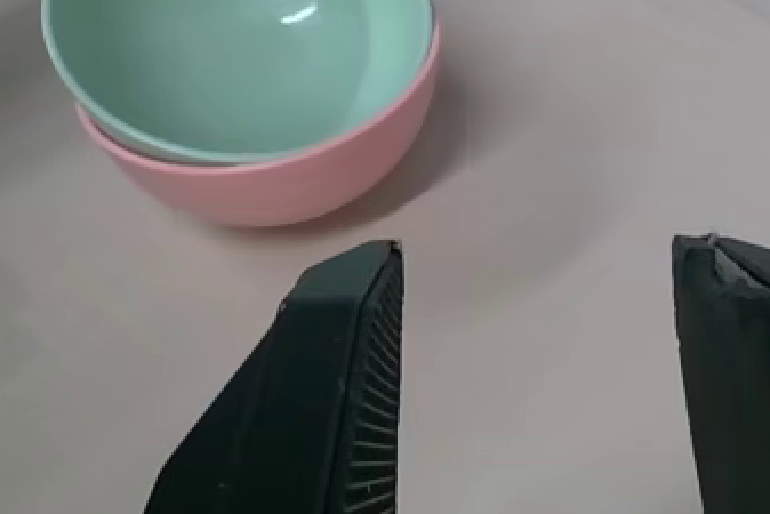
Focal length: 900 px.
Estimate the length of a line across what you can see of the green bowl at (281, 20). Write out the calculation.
Physical span ≈ 12.6 cm
Opposite edges: (44, 20), (430, 20)
Apparent span = 430 - 44 = 386 px
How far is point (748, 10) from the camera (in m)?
0.411
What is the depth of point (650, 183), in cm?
33.5
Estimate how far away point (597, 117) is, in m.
0.363
